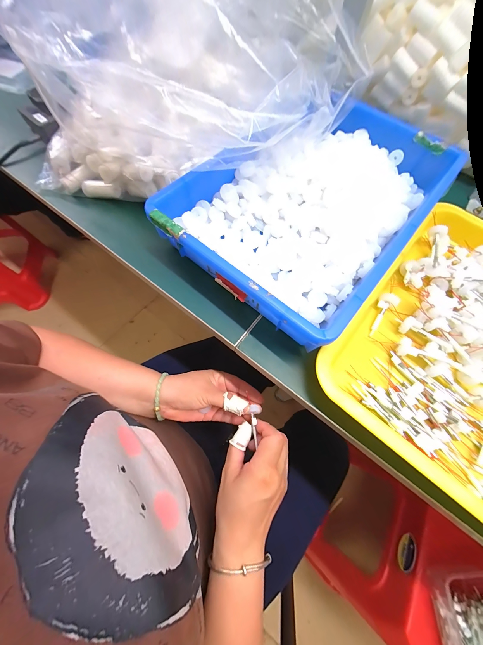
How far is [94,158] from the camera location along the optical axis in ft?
0.97

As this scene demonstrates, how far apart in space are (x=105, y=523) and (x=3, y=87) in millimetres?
718

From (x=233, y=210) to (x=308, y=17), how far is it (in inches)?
9.34

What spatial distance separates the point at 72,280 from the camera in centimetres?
112.1

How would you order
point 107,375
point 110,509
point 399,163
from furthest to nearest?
point 399,163 > point 107,375 > point 110,509

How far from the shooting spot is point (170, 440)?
33.2 cm

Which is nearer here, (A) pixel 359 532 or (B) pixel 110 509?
(B) pixel 110 509

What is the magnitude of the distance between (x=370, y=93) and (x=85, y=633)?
688 millimetres

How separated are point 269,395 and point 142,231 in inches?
30.69

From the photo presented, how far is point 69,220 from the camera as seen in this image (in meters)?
0.33

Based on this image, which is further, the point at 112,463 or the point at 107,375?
the point at 107,375

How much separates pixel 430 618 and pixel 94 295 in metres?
1.41

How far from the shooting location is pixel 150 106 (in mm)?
226

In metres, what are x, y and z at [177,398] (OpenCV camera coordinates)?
(-0.083, 0.099, 0.301)

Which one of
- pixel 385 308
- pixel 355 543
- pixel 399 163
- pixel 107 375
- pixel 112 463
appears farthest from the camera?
pixel 355 543

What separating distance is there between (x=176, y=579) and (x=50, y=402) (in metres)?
0.17

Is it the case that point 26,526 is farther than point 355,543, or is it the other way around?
point 355,543

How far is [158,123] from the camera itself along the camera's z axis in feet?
0.81

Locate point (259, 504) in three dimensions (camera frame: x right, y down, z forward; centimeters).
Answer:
(1.9, 18.9, 24.0)

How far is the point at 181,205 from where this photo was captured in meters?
0.29

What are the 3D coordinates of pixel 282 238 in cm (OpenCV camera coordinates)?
(5.2, -10.7, 29.5)

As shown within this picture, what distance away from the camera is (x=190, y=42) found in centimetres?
24.2

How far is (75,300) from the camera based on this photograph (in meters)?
1.10
